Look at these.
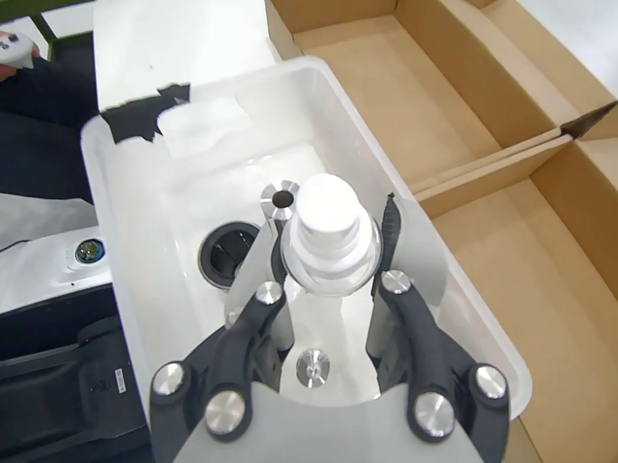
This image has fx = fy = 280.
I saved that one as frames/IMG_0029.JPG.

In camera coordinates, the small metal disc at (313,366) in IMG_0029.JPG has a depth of 0.236 m.
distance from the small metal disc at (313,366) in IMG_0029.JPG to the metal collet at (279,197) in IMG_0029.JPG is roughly 0.146 m
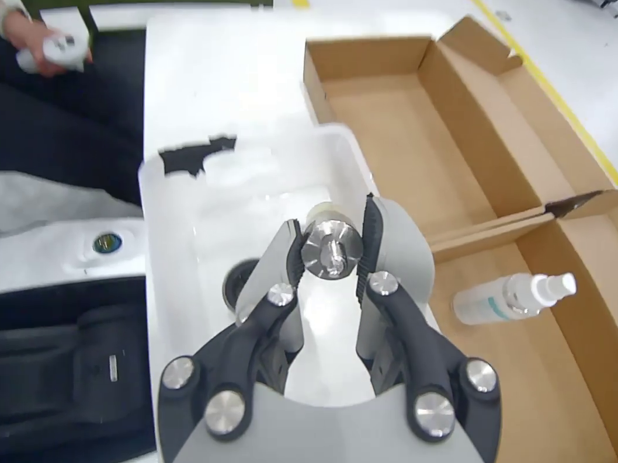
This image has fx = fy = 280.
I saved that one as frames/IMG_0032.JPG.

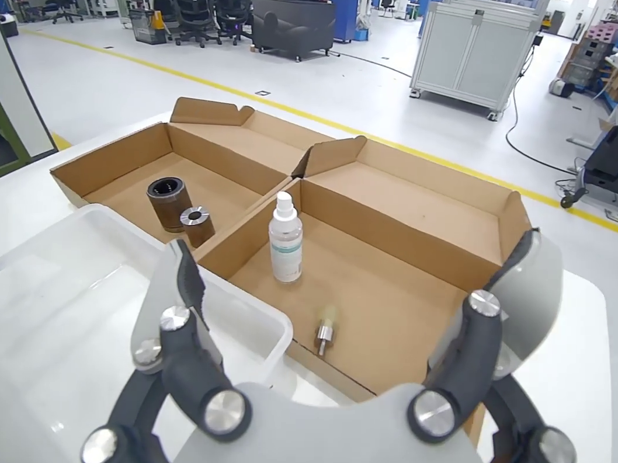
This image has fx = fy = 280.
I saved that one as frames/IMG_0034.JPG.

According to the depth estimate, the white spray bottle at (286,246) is 0.330 m from the camera.
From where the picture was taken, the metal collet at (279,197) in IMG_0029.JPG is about 0.237 m away.
